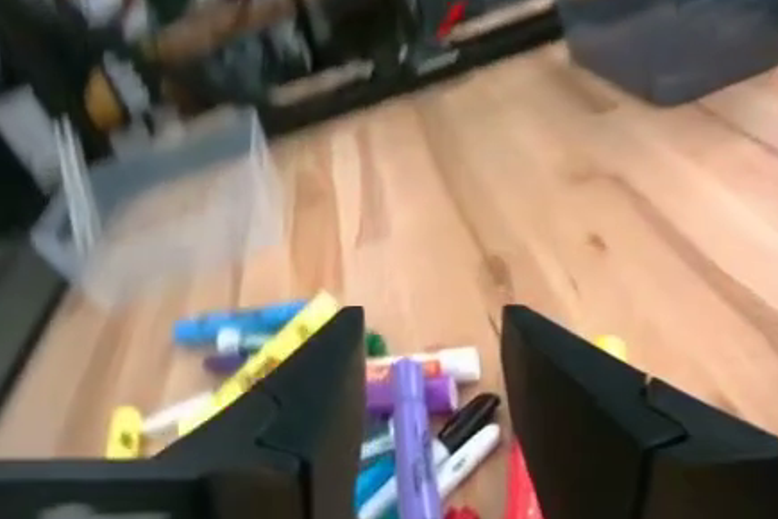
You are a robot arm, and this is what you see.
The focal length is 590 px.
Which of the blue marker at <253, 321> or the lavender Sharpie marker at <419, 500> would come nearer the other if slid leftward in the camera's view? the lavender Sharpie marker
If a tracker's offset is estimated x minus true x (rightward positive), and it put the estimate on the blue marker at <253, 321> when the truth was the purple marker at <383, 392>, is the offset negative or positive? negative
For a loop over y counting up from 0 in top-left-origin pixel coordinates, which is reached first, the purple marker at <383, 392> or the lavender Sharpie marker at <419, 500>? the purple marker
